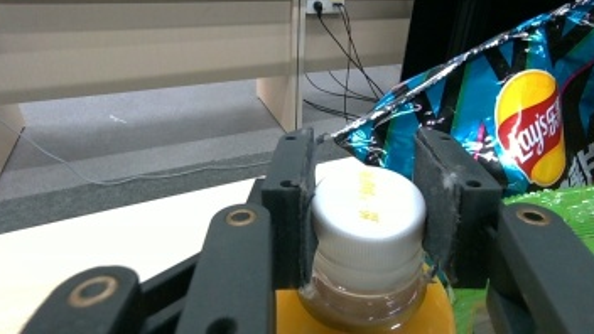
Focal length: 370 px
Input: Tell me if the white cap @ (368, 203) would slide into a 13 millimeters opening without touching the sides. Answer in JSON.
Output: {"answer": false}
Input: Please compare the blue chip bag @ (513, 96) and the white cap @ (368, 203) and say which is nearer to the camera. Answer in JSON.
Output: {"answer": "white cap"}
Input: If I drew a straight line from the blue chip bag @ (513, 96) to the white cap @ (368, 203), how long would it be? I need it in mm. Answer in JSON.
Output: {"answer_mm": 123}
